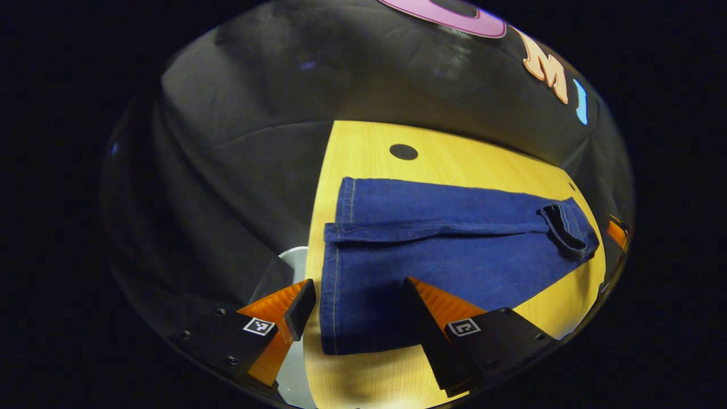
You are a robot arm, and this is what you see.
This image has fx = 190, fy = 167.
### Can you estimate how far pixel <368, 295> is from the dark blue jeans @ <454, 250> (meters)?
0.108 m

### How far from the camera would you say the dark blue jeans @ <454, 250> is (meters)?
0.178 m

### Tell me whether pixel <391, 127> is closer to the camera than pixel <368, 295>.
no

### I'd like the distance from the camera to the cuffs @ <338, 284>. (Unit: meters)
0.150 m

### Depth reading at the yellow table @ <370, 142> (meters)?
0.296 m

